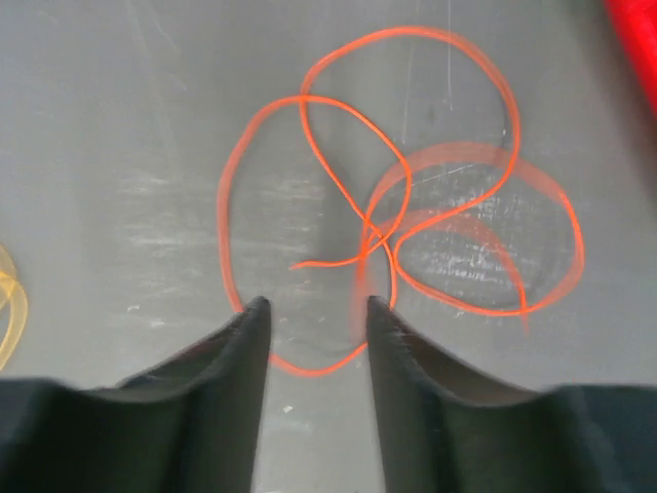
Question: Need depth of the surface at (316,221) from the camera. Reply in plain English.
Answer: Looks like 21.8 cm.

Question: What's the z-distance of the surface at (576,393) from the camera? Reply in plain English.
Answer: Around 3.3 cm.

Question: For this image, is the surface at (439,299) less than 55 cm away from the camera?
Answer: Yes

Question: Identify the one closer to the camera: the surface at (56,125) or the surface at (253,385). Reply in plain English.
Answer: The surface at (253,385) is closer to the camera.

